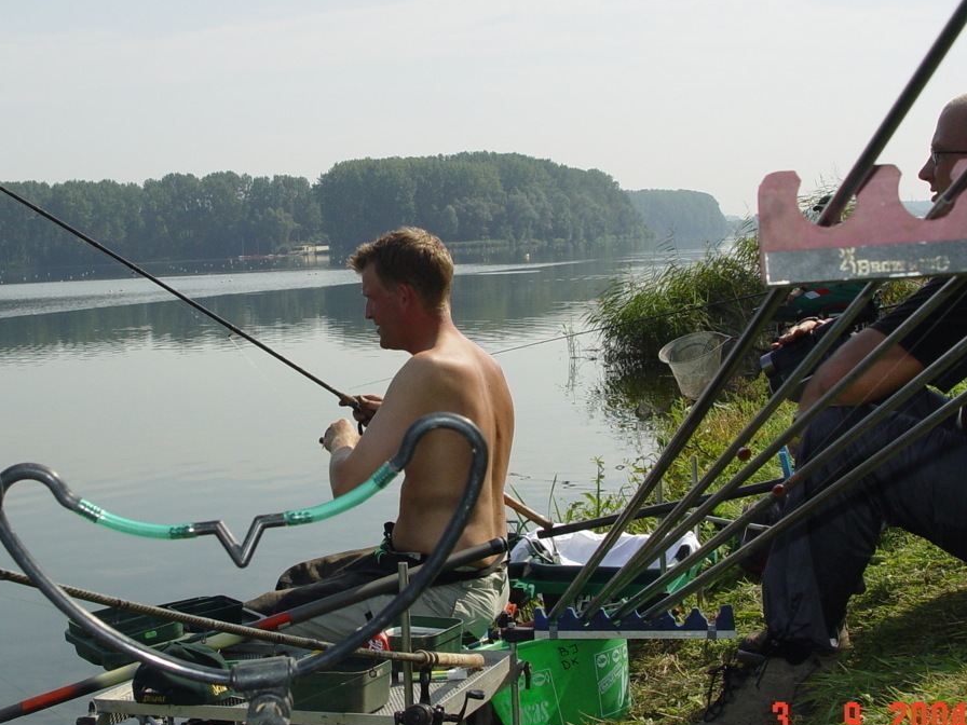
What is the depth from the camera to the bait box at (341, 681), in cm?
288.3
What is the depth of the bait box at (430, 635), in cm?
316.4
